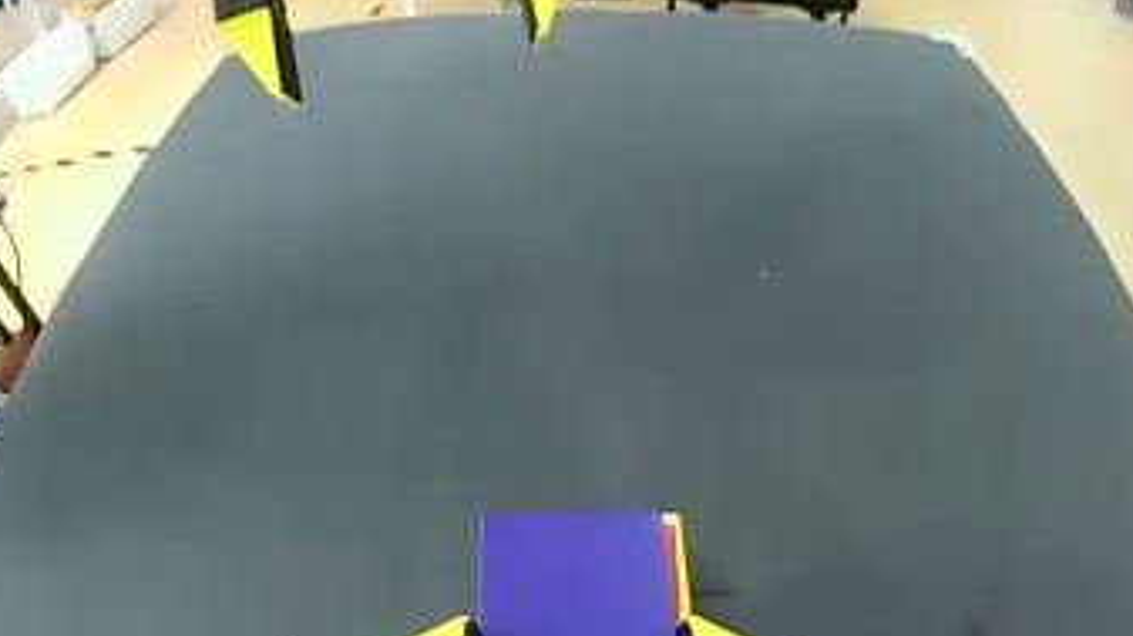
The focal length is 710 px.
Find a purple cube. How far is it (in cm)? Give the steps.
Position in the image: (576, 597)
Endpoints: (478, 608), (673, 602)
Size in the image = √((673 - 478)² + (608 - 602)²) = 195 px
True size ≈ 2.9 cm
Depth = focal length · true size / size in the image = 710 · 2.9 / 195 = 10.6 cm
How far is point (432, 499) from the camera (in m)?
0.282
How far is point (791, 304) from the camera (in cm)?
34.7
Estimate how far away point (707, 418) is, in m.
0.307
